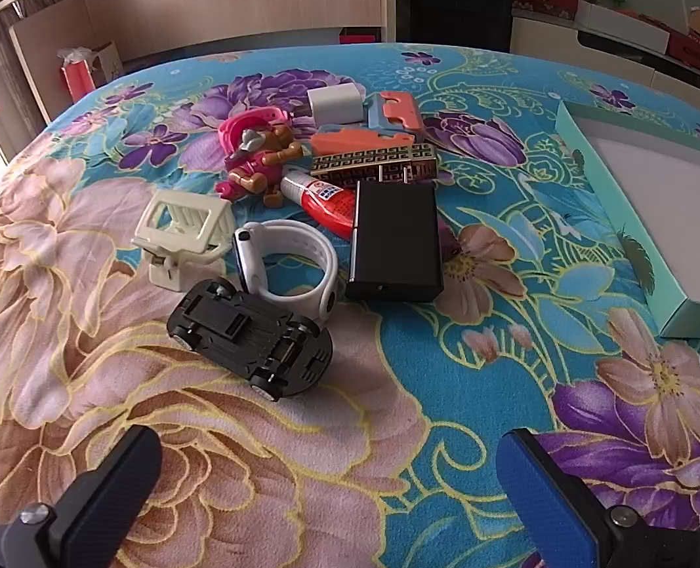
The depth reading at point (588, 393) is 156mm.
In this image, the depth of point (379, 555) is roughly 120mm.
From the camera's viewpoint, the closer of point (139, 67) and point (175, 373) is point (175, 373).
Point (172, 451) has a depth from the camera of 148mm.
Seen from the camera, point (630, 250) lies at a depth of 206mm.
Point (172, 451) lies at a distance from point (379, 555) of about 95mm.
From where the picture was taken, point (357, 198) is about 183mm away.
